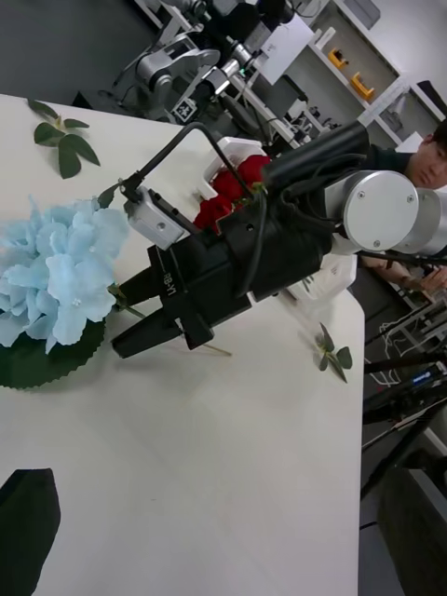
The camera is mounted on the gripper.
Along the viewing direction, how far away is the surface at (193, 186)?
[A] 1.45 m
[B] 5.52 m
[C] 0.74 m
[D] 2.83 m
C
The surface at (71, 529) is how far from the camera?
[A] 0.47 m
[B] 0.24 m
B
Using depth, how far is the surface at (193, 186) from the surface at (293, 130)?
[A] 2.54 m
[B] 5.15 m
A
